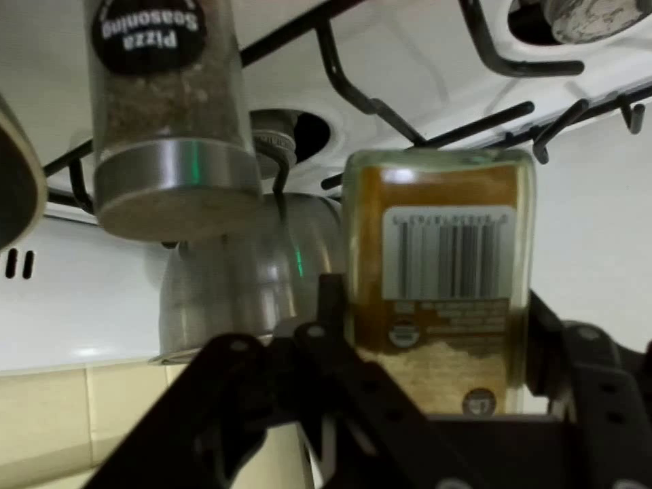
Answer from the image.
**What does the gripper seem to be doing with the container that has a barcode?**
Holding or grasping it

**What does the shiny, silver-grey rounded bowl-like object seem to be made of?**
Metal

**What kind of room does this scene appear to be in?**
A kitchen

**Need depth of the Pizza Seasoning jar at (172,115) from the camera. Report lengths in centimeters.**
12.4

**The point at (49,297) is how far from the Pizza Seasoning jar at (172,115) in centimeters?**
28.8

